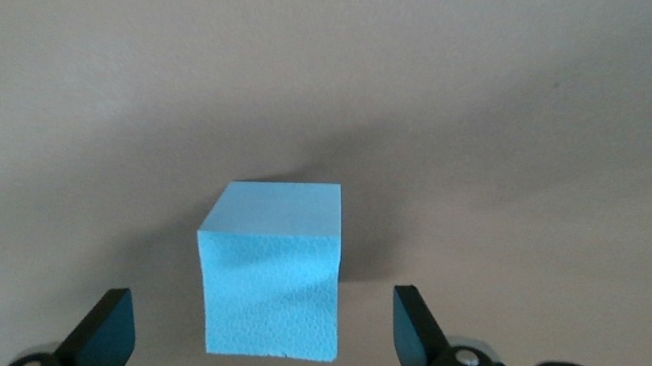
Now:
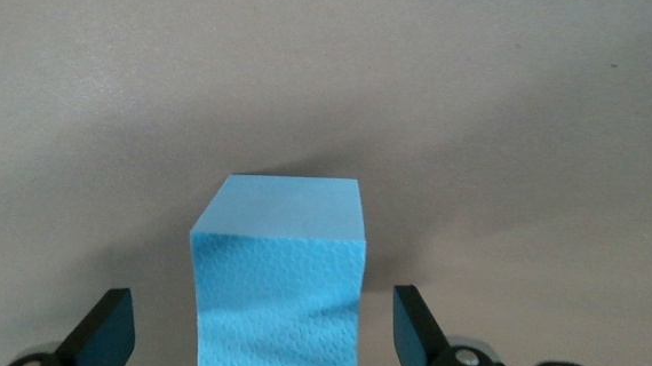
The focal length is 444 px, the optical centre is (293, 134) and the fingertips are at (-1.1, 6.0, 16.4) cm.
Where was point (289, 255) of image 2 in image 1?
[278, 250]
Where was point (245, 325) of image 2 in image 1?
[244, 307]
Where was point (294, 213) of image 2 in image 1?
[284, 214]
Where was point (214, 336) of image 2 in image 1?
[219, 317]
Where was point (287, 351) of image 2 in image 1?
[279, 329]
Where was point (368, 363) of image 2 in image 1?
[348, 337]
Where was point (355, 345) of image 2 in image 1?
[335, 323]
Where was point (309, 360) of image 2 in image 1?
[297, 336]
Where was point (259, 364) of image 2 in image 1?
[256, 340]
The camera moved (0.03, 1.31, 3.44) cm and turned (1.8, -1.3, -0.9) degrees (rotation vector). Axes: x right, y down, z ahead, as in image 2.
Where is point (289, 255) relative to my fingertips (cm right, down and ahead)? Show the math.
Match in image 1: (278, 250)
Lens distortion: small
Corrected for the turn = (278, 250) rotated by (-1.8, 1.3, 0.9) degrees = (286, 265)
Parallax in y = 265 - 255 = 10 px
Pixels from centre = 265 - 134 = 131 px
Depth = (focal length · move down - pixels from centre · move ahead) / parallax = (444 · 1.31 - 131 · 3.44) / 10 = (581.64 - 450.64) / 10 = 131 / 10 = 13.1 cm
Right of the camera = (x - centre x) · depth / focal length = (289 - 293) · 13.1 / 444 = -0.1 cm
Down from the camera = (y - centre y) · depth / focal length = (255 - 134) · 13.1 / 444 = 3.6 cm
From the fingertips = (right, down, depth) - fingertips = (-0.1, 3.6, 13.1) - (-1.1, 6.0, 16.4) = (1.0, -2.4, -3.3) cm
Would closing now pinch that exact spot? no
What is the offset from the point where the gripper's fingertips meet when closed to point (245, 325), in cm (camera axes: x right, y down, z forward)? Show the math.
Match in image 1: (244, 307)
Lens distortion: small
Corrected for the turn = (244, 307) rotated by (-1.8, 1.3, 0.9) degrees = (251, 322)
Parallax in x = 251 - 245 = 6 px, too small to triangulate
Depth ≈ 14.6 cm
Right of the camera = (x - centre x) · depth / focal length = (245 - 293) · 14.6 / 444 = -1.6 cm
Down from the camera = (y - centre y) · depth / focal length = (325 - 134) · 14.6 / 444 = 6.3 cm
From the fingertips = (right, down, depth) - fingertips = (-1.6, 6.3, 14.6) - (-1.1, 6.0, 16.4) = (-0.5, 0.3, -1.8) cm
Would closing now pinch that exact spot? yes
